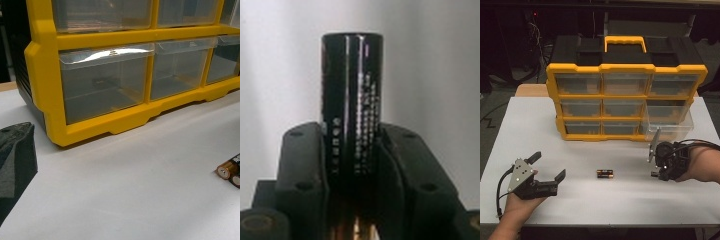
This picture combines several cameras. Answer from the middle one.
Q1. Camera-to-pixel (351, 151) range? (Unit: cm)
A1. 10.4 cm

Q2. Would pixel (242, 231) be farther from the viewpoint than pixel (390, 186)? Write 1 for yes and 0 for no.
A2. 0

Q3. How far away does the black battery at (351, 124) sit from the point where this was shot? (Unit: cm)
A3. 10.3 cm

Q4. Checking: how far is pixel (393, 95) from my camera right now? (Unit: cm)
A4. 19.0 cm

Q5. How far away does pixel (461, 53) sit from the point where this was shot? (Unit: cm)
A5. 19.0 cm

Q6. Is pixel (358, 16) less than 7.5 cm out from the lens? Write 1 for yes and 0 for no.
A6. 0

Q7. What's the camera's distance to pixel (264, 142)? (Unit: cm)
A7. 18.7 cm

